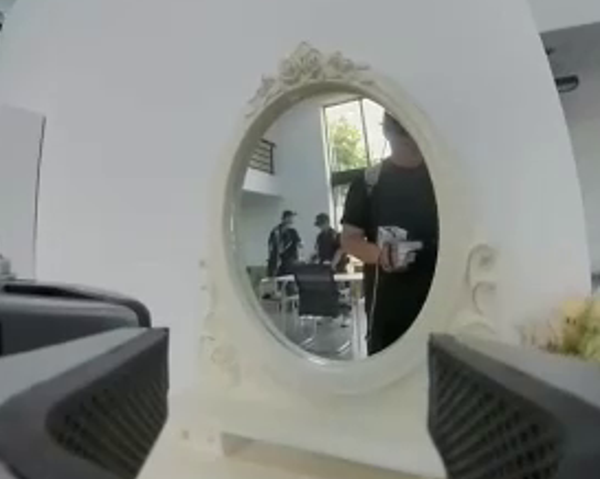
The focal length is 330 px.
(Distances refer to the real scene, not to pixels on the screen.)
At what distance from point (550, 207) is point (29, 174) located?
6.519 ft

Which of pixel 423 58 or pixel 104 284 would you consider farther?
pixel 104 284

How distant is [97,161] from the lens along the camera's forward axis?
108.6 cm

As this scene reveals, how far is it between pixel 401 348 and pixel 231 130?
59.3 cm

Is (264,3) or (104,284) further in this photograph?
(104,284)

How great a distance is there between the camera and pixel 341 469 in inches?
23.51

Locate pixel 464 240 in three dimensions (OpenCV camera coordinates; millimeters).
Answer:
(277, 8, 530)

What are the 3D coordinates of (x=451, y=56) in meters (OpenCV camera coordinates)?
(0.297, -0.347, 0.543)

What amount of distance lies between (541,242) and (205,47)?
956 mm

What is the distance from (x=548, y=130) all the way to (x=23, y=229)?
1976 millimetres

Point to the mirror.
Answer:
[335,234]

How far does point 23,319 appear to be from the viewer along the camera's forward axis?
4.92 inches

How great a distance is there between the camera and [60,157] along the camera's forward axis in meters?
1.247

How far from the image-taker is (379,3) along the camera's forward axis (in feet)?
1.979

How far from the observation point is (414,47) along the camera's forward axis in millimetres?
572

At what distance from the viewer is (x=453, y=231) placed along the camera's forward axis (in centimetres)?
53.7

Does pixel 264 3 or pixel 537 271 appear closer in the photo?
pixel 537 271

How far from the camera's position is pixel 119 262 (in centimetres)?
99.1
